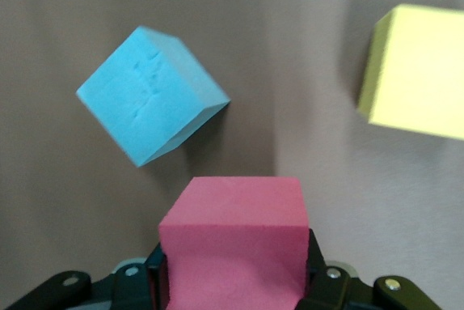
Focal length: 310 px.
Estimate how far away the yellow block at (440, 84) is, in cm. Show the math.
True size ~ 5.9 cm
Opposite edges: (432, 133), (453, 10)
Size in pixels = sqrt((453 - 432)**2 + (133 - 10)**2) = 125 px
Depth = focal length * true size / size in pixels = 310 * 5.9 / 125 = 14.6 cm
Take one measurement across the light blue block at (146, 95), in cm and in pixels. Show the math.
True size ~ 7.9 cm
Opposite edges: (107, 130), (193, 56)
Size in pixels = sqrt((193 - 107)**2 + (130 - 56)**2) = 113 px
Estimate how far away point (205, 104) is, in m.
0.18
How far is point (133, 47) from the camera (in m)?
0.18
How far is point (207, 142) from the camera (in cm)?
24.6
